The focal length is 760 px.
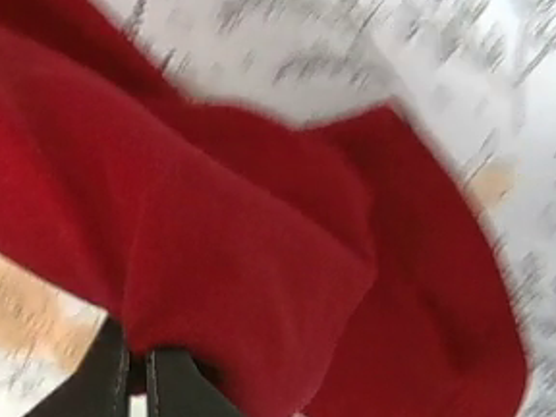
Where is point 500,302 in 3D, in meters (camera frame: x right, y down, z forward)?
(0.078, 0.034, 0.286)

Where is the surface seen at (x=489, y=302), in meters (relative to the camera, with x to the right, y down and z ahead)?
(0.074, 0.034, 0.287)

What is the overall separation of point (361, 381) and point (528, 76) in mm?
122

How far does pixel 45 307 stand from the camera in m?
0.323

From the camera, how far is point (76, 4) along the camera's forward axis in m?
0.287

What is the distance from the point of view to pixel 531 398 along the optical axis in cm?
29.8

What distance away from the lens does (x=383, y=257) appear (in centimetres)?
28.4

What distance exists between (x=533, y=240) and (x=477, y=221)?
0.83 inches

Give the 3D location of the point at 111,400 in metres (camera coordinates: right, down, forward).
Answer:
(-0.022, 0.025, 0.096)

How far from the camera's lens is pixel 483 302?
0.287 meters

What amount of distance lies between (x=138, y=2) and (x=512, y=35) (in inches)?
5.34

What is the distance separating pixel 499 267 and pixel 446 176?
0.037 meters

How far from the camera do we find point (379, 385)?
11.35 inches

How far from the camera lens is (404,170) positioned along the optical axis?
0.934 ft

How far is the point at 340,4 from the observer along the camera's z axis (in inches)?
11.12

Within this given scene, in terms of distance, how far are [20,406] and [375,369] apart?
0.164 metres

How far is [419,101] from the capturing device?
0.285 metres
